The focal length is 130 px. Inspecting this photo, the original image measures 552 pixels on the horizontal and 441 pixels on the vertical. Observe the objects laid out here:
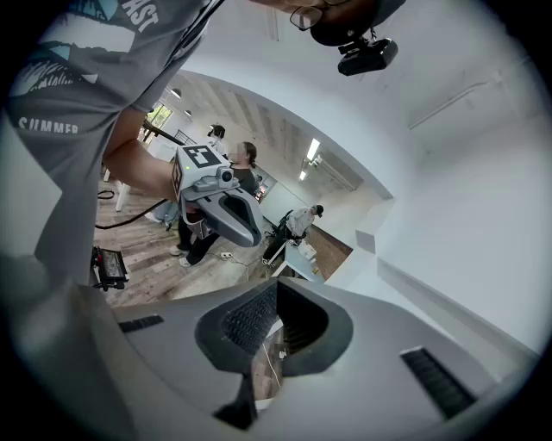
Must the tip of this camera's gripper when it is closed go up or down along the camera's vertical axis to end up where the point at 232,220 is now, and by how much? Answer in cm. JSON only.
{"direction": "up", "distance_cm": 4.8}

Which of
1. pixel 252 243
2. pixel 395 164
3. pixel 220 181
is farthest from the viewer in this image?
pixel 395 164

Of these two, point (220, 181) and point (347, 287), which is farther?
point (347, 287)

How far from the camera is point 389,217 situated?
108.4 centimetres

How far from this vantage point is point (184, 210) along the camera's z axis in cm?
18.3

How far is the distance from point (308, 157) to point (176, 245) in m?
3.663

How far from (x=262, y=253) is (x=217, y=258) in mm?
1464

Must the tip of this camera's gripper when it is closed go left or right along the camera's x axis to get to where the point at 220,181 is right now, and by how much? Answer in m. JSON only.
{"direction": "left", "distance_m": 0.086}

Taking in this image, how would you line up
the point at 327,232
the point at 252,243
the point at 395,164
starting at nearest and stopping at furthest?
the point at 252,243, the point at 395,164, the point at 327,232

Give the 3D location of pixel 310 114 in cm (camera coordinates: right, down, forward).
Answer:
(34.2, -108.1, 115.4)

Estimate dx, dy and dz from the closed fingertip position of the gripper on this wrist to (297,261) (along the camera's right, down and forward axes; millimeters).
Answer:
(299, 618, 1790)

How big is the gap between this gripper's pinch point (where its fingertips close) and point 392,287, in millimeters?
1398

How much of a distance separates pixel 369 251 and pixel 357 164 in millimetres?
947

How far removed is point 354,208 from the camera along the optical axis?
2428 millimetres

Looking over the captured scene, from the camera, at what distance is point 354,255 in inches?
56.44

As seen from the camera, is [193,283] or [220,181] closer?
[220,181]

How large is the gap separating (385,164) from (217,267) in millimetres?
2474

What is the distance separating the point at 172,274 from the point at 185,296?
0.278 meters

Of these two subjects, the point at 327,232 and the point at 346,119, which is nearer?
the point at 346,119

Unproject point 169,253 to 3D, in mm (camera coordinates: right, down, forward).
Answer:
(-1279, 435, 1255)

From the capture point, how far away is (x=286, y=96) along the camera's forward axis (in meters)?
1.151

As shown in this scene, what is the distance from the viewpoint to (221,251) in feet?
6.816

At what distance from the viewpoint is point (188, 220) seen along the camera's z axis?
0.200 meters

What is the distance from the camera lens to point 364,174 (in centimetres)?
126.3

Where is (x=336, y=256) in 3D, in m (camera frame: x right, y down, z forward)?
(1.024, 0.682, 2.101)

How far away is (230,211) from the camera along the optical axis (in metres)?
0.179

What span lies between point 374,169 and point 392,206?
0.432 meters
